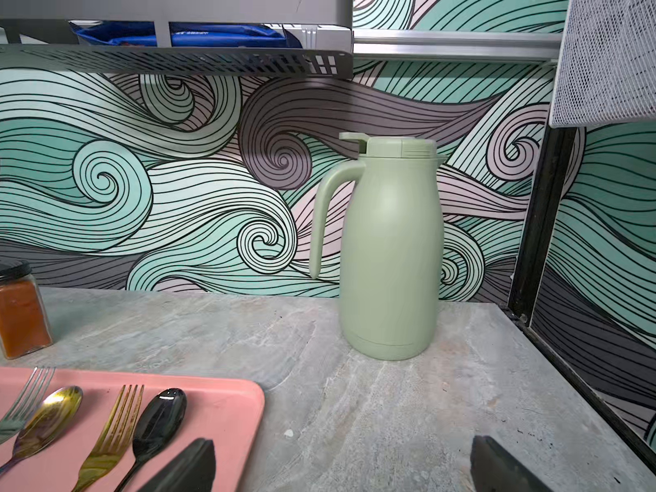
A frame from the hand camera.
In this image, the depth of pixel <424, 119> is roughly 44.1 centimeters.
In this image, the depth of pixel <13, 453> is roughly 23.8 centimeters.
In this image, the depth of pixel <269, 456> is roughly 23.8 centimeters.
